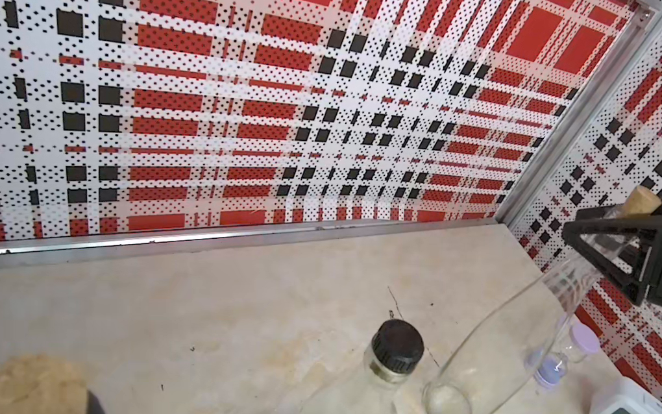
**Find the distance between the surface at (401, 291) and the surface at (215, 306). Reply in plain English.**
10.6 inches or so.

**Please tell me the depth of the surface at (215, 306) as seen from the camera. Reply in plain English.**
21.3 inches.

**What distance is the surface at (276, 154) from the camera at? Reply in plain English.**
That's 24.6 inches.

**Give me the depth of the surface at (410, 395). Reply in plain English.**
20.9 inches or so.

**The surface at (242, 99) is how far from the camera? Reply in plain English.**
Looks like 21.4 inches.

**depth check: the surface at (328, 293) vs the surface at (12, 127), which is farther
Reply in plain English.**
The surface at (328, 293), I'd say.

